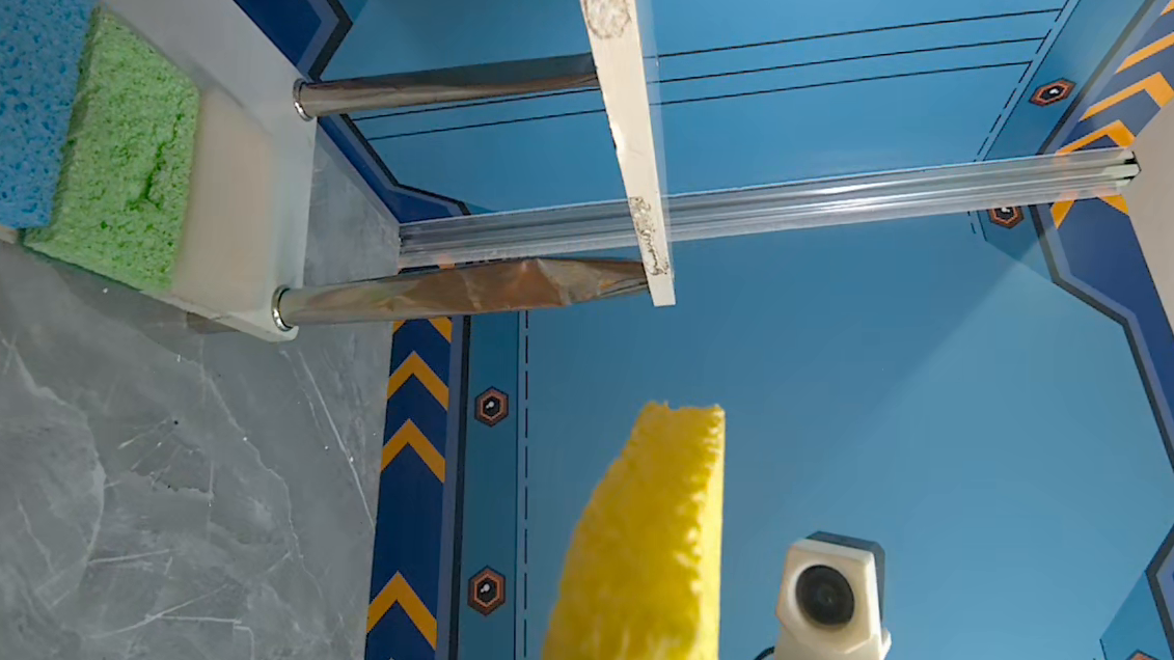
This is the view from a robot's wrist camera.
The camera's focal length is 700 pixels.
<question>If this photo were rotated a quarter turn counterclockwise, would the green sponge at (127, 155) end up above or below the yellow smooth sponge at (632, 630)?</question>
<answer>Below</answer>
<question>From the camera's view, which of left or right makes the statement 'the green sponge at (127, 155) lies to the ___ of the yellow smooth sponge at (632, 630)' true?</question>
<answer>Left</answer>
